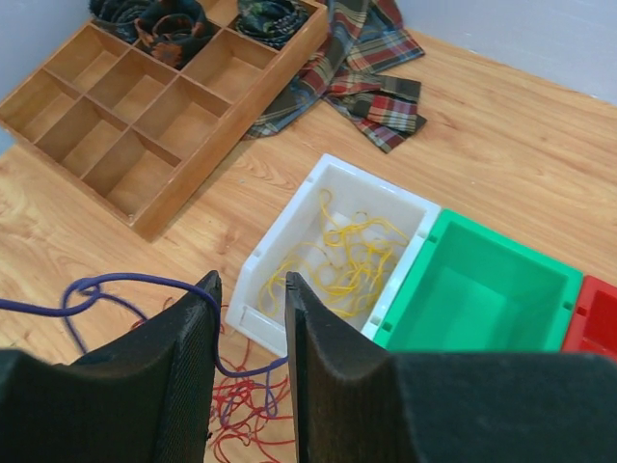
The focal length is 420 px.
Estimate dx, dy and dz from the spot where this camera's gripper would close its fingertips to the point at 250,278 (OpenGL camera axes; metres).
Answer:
(-0.031, -0.021, -0.204)

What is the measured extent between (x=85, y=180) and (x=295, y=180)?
0.23m

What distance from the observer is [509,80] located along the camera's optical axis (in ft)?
1.85

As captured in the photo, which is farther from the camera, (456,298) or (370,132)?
(370,132)

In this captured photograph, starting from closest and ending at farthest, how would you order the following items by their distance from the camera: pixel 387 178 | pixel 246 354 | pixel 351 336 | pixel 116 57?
pixel 351 336 < pixel 246 354 < pixel 387 178 < pixel 116 57

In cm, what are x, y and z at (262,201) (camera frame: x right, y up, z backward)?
(-5.3, 3.5, -47.1)

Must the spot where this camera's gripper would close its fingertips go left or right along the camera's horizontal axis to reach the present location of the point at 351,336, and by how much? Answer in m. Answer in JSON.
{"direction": "right", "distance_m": 0.029}

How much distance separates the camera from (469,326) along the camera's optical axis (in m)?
0.41

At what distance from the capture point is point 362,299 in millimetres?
412

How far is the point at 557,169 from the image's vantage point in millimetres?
499

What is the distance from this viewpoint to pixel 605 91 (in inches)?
21.25

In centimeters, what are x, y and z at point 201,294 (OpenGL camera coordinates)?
(-3.0, -1.8, -11.4)

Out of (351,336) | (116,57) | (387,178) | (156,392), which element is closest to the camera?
(156,392)

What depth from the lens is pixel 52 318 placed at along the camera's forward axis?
40.0cm

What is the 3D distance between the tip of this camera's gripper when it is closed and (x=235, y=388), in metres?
0.27

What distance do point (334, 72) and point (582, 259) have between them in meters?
0.35

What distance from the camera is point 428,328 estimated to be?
0.41 metres

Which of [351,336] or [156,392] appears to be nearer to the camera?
[156,392]

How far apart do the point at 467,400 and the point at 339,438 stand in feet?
0.09

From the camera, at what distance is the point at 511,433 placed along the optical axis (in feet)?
0.10

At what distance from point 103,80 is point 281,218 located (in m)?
0.30

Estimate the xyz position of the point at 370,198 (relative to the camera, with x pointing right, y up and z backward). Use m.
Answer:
(0.058, 0.032, -0.404)

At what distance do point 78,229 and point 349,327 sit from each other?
1.461 feet

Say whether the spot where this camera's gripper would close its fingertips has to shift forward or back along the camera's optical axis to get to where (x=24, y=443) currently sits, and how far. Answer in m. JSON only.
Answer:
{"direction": "back", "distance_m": 0.114}

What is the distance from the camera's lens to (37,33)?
0.50 metres

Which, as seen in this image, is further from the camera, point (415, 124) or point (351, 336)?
point (415, 124)

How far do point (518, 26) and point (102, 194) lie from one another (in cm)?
54.3
